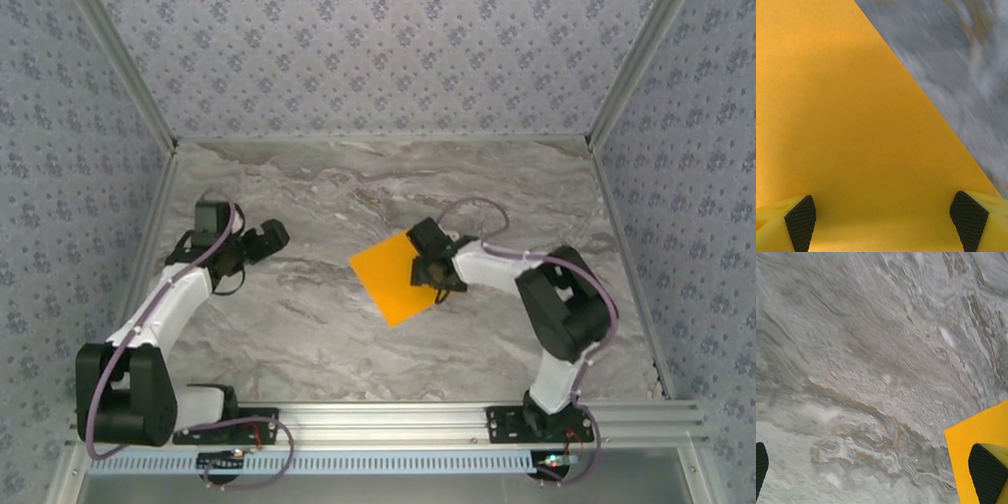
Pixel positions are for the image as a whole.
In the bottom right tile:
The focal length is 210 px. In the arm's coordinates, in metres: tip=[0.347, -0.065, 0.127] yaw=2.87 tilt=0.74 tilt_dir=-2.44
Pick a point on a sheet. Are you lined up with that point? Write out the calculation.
Sheet: at (990, 426)
Spot straight below the gripper: (811, 430)
Offset right in the image ≈ 0.264 m
Offset up in the image ≈ -0.008 m
Image right, in the arm's axes = (cos(yaw), sin(yaw)) = (cos(2.87), sin(2.87)) = (-0.963, 0.268)
Image up, in the arm's axes = (-sin(yaw), cos(yaw)) = (-0.268, -0.963)
Move = offset right · image right + offset up · image up = 0.264 · (-0.963, 0.268) + (-0.008) · (-0.268, -0.963) = (-0.252, 0.078) m
Target = tip + move = (0.347, -0.065) + (-0.252, 0.078) = (0.095, 0.013) m
Distance to move = √((-0.252)² + 0.078²) = 0.264 m
Lined up (within 0.02 m)? 0.264 ≥ 0.02, so no
